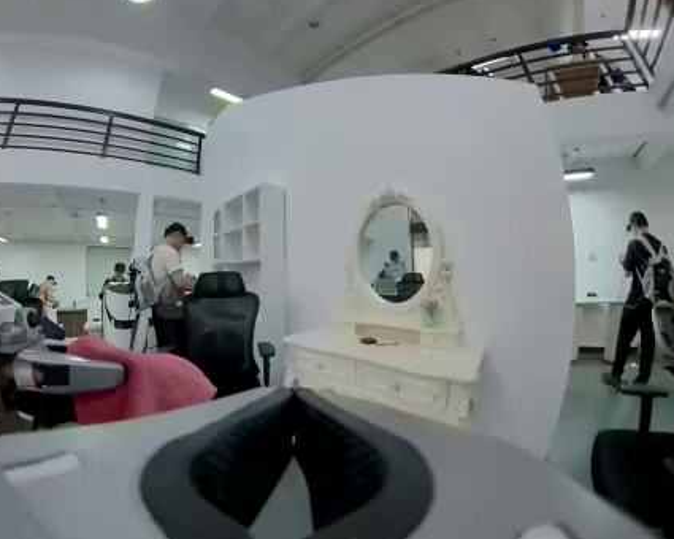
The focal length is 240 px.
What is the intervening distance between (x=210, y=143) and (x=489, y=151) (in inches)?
150.97

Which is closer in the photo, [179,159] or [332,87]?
[332,87]

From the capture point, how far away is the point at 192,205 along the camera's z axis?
11.279 ft

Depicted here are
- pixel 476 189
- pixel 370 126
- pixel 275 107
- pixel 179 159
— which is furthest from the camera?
pixel 179 159

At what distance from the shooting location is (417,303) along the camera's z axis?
1.319 metres

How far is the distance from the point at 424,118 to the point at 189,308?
1.951m

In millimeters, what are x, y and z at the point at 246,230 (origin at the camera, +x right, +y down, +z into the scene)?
(-813, -358, 2043)

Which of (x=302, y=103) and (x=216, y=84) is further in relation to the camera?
(x=216, y=84)

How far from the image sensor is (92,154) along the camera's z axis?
6.768 feet

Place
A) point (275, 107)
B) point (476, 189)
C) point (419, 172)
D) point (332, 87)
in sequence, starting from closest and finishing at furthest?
point (476, 189) → point (419, 172) → point (332, 87) → point (275, 107)

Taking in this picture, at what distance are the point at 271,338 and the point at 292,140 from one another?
5.923ft

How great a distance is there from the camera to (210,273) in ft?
4.997

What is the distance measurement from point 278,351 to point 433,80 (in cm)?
233.0

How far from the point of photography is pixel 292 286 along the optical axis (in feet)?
6.570

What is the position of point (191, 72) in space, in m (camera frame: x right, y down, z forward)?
(-2.580, -3.776, 3.178)

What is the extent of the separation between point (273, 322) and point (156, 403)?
72.54 inches

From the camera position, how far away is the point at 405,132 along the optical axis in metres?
1.387

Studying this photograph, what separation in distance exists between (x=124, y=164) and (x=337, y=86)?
314.0cm

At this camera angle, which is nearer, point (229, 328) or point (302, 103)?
point (229, 328)

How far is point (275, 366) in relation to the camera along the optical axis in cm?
194.4

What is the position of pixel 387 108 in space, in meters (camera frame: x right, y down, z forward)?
(0.372, -1.075, 1.445)

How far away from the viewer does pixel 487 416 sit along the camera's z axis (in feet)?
3.571

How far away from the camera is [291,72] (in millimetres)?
4617
